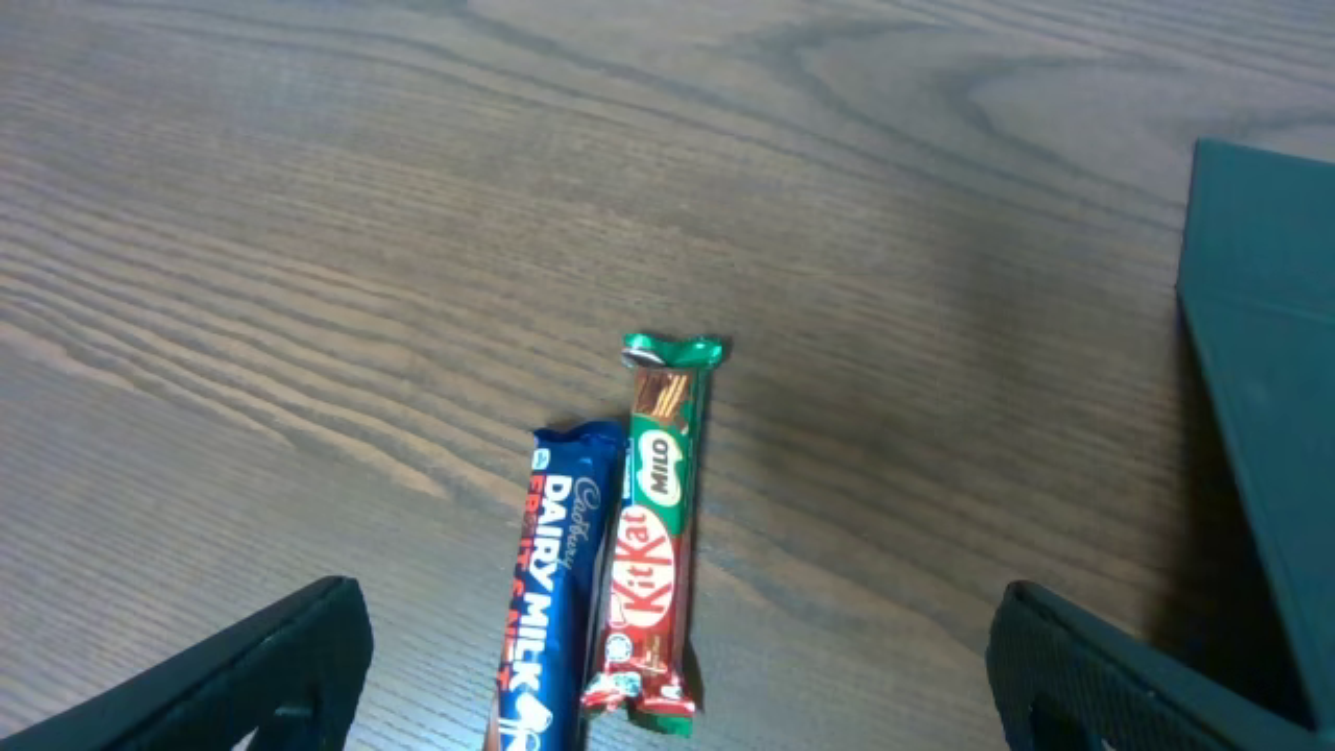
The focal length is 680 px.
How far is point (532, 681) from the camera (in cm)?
22.6
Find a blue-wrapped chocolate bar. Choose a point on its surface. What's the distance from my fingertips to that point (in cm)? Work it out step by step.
Where the fingertips would meet: pixel (665, 617), depth ≈ 9.5 cm
Blue-wrapped chocolate bar: pixel (576, 455), depth ≈ 25.1 cm
Ahead = object depth - fingertip depth = 25.1 - 9.5 = 15.6 cm
Right of the fingertips ≈ -3.4 cm
Down from the fingertips ≈ -0.5 cm
Total distance = √(ahead² + right² + down²) = √(15.6² + (-3.4)² + (-0.5)²) = 16.0 cm
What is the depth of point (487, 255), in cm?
30.7
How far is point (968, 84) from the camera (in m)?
0.32
